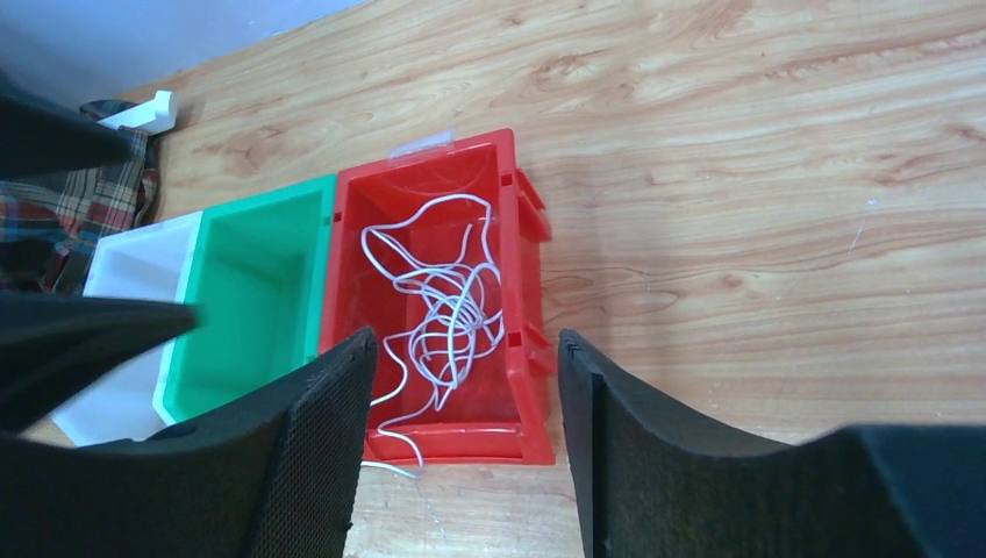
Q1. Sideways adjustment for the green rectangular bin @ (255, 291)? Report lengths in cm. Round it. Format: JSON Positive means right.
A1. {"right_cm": -18}

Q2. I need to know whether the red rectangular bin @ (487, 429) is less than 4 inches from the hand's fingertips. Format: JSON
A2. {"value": false}

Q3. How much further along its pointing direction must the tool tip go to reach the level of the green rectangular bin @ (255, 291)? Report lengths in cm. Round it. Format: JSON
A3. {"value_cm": 16}

